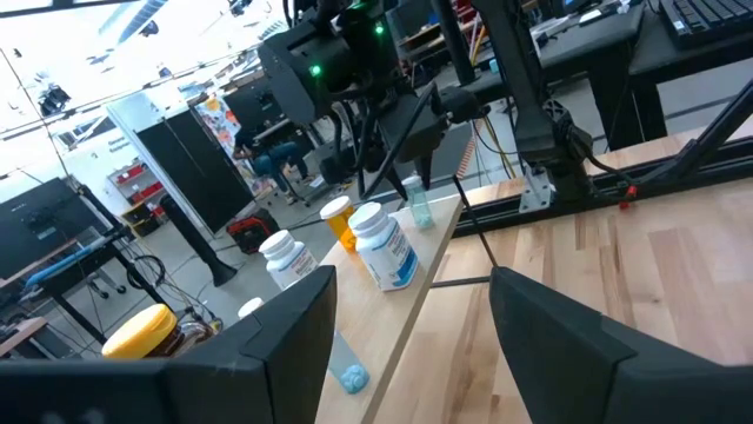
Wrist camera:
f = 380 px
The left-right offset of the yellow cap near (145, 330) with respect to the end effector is seventeen centimetres to the left.
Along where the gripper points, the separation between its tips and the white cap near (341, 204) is thirty-eight centimetres.
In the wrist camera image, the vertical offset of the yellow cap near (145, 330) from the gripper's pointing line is ten centimetres down.
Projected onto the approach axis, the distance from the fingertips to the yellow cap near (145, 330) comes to eleven centimetres.
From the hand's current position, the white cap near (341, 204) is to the left.
